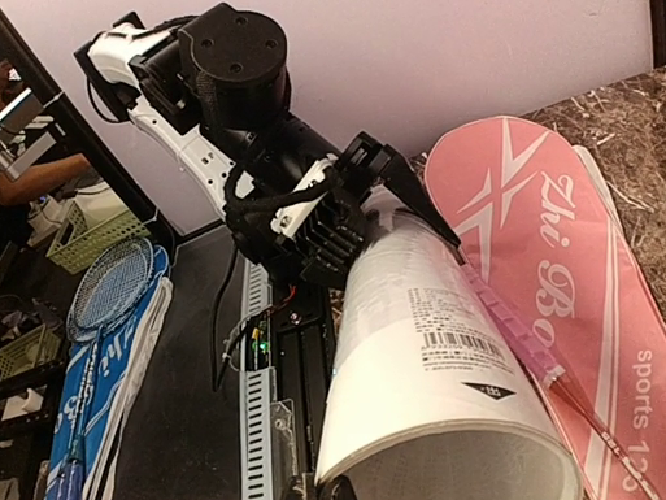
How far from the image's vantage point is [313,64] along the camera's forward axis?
639 mm

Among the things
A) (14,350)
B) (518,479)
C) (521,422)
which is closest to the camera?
(521,422)

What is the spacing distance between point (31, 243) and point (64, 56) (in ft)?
2.699

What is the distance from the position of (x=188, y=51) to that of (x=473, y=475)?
0.258 m

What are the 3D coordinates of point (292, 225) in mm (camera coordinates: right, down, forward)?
(-21, -13, 235)

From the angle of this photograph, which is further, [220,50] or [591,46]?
[591,46]

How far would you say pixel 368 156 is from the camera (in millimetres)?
280

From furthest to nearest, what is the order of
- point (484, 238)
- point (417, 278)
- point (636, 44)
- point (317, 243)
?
point (636, 44) → point (484, 238) → point (317, 243) → point (417, 278)

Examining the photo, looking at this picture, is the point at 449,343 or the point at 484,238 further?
the point at 484,238

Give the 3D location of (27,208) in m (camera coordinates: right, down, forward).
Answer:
(-0.896, -0.132, 1.095)

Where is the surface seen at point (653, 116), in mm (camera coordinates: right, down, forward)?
(498, -211, 547)

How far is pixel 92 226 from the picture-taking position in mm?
845

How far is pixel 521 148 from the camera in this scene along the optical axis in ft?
1.938

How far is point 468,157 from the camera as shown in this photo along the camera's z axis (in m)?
0.623

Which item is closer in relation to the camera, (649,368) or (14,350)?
(649,368)

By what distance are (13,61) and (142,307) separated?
1.508ft

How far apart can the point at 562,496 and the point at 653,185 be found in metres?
0.540

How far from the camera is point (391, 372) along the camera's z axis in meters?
0.106

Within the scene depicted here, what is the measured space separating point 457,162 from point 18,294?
3.428 meters

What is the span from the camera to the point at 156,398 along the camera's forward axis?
1.856 feet

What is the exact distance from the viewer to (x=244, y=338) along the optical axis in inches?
22.75

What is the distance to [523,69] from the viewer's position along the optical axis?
2.202ft

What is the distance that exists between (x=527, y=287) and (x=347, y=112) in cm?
40.4
